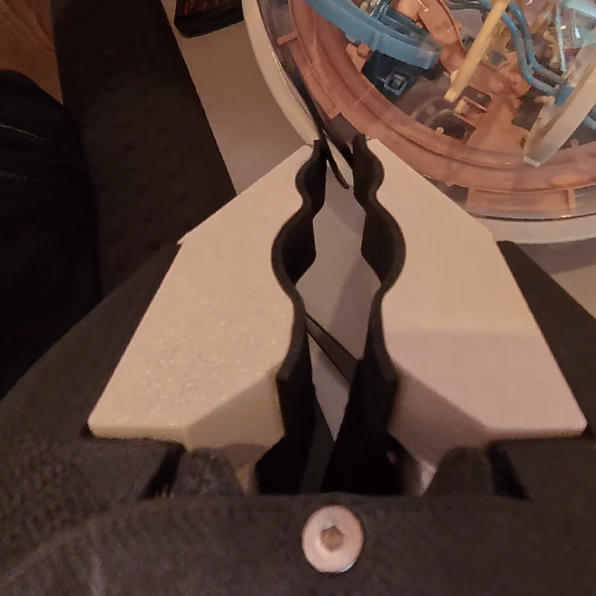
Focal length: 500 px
Depth-wise, of the surface at column 384, row 78 and the surface at column 367, row 510, the nearer is the surface at column 367, row 510.
Comparing how far the surface at column 509, row 435 and the surface at column 392, row 81 are from the camera, the farther is the surface at column 392, row 81.
As far as I can tell, the surface at column 44, row 29 is 764 mm from the camera.
The distance from the camera to the surface at column 98, row 507 is 64 mm.
The surface at column 60, row 384 lies at roughly 75 mm from the camera.
